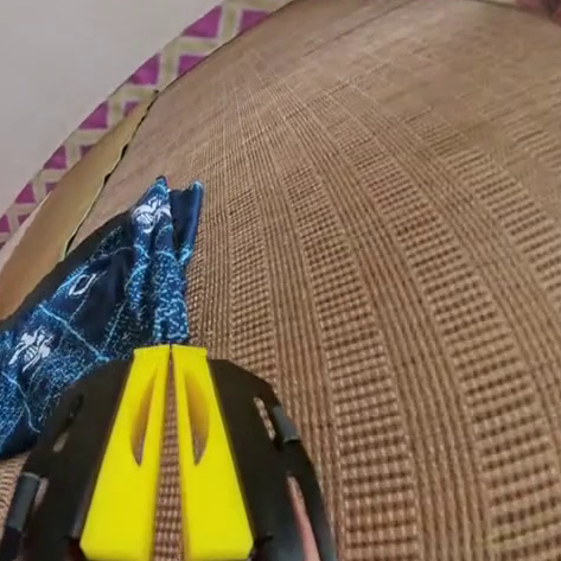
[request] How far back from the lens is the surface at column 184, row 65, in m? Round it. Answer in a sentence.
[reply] The surface at column 184, row 65 has a depth from the camera of 2.72 meters.
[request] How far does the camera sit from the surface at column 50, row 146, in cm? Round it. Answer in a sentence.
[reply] The camera sees the surface at column 50, row 146 at a depth of 293 centimeters.
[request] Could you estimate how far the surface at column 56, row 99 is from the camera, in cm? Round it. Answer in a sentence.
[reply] The distance from the camera to the surface at column 56, row 99 is 264 centimeters.
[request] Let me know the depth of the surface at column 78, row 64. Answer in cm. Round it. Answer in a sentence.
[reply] In this image, the depth of the surface at column 78, row 64 is roughly 250 centimeters.
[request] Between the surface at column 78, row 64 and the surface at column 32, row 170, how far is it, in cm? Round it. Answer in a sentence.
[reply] Taking depth into account, the surface at column 32, row 170 and the surface at column 78, row 64 are 138 centimeters apart.
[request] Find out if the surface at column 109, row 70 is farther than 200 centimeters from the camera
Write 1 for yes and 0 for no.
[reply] 1
